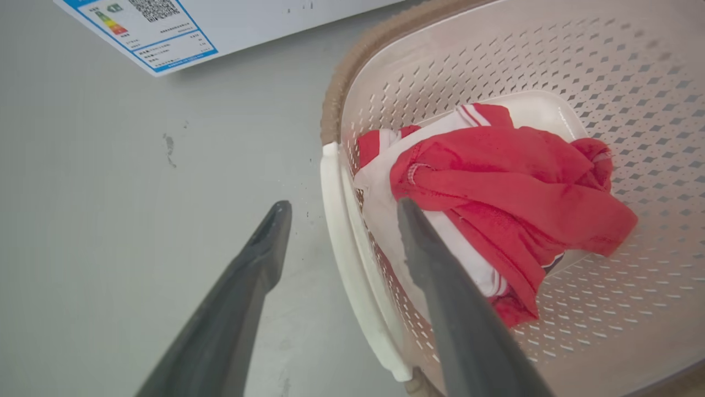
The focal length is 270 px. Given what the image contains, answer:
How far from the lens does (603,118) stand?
0.767 ft

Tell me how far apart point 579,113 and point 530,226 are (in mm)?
139

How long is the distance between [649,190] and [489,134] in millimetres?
142

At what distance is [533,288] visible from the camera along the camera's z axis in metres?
0.206

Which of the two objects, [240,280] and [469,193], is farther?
[469,193]

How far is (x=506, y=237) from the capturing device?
0.681 feet

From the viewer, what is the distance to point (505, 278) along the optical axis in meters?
0.208

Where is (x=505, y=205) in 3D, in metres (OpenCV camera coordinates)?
(0.116, 0.012, 0.202)

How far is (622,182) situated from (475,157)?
14.5 cm

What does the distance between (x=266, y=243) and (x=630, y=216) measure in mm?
277

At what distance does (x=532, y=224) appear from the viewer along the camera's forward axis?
20.1 centimetres

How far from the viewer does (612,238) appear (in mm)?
210

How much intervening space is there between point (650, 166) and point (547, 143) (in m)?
0.083

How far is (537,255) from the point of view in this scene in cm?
20.8

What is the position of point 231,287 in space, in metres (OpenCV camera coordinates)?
(-0.031, 0.026, 0.070)

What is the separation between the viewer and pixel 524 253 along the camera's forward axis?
0.672ft

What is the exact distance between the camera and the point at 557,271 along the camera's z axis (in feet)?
0.784

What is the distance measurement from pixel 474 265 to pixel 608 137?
6.79 inches

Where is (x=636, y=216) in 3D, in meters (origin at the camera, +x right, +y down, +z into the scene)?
(0.231, 0.022, 0.208)

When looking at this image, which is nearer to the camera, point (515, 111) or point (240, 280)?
point (240, 280)
